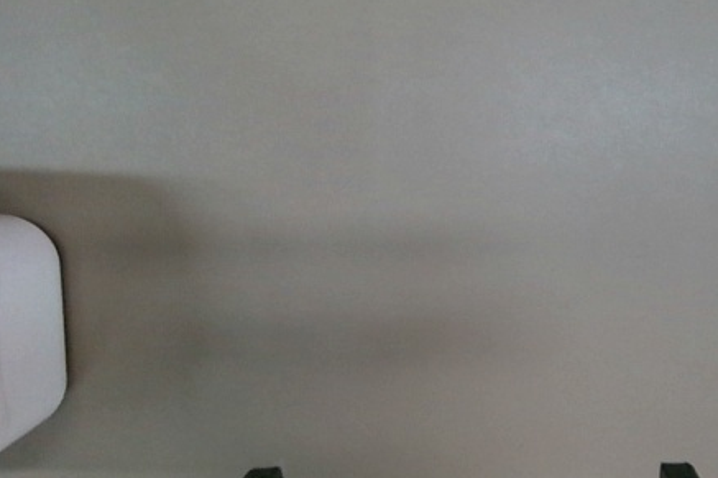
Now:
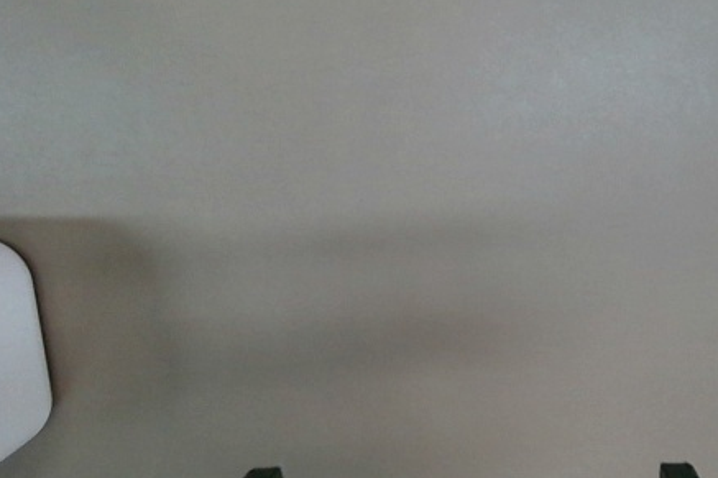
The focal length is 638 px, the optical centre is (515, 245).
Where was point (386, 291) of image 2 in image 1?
[409, 301]
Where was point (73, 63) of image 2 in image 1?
[122, 53]
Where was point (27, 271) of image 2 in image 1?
[54, 252]
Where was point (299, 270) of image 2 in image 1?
[326, 273]
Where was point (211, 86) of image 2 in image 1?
[256, 87]
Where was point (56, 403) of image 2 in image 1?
[71, 386]
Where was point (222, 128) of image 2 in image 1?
[263, 129]
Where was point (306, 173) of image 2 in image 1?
[341, 179]
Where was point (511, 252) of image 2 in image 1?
[534, 272]
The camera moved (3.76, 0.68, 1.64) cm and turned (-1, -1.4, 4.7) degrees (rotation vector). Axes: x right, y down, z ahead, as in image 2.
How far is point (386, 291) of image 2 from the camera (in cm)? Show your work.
Same point in image 1: (409, 301)
Lens distortion: small
Corrected for the turn = (409, 301) rotated by (1, 1.4, -4.7) degrees = (430, 297)
Parallax in x = 430 − 386 = 44 px
Pixels from centre = 430 − 515 = -85 px
Depth = (focal length × move right − pixels from centre × move ahead) / parallax = (638 × 3.76 − (-85) × 1.64) / 44 = (2398.88 − (-139.4)) / 44 = 2538.28 / 44 = 57.7 cm
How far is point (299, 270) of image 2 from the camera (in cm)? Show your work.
Same point in image 1: (326, 273)
Lens distortion: small
Corrected for the turn = (326, 273) rotated by (1, 1.4, -4.7) degrees = (345, 276)
Parallax in x = 345 − 299 = 46 px
Pixels from centre = 345 − 515 = -170 px
Depth = (focal length × move right − pixels from centre × move ahead) / parallax = (638 × 3.76 − (-170) × 1.64) / 46 = (2398.88 − (-278.8)) / 46 = 2677.68 / 46 = 58.2 cm
